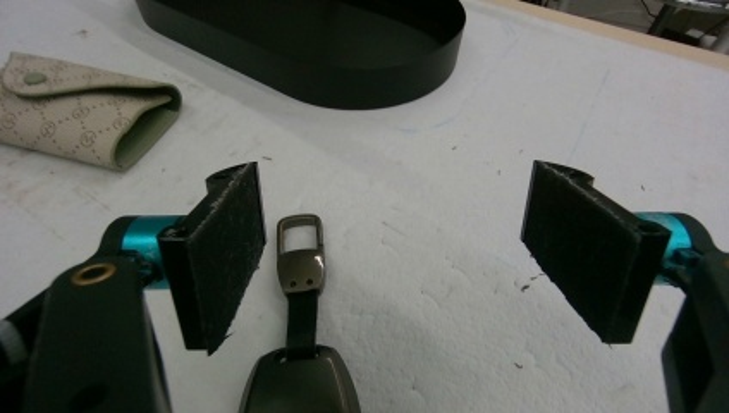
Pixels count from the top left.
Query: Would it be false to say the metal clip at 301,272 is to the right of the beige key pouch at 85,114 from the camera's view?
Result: no
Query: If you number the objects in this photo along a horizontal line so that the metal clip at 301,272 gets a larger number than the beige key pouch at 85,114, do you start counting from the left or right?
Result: left
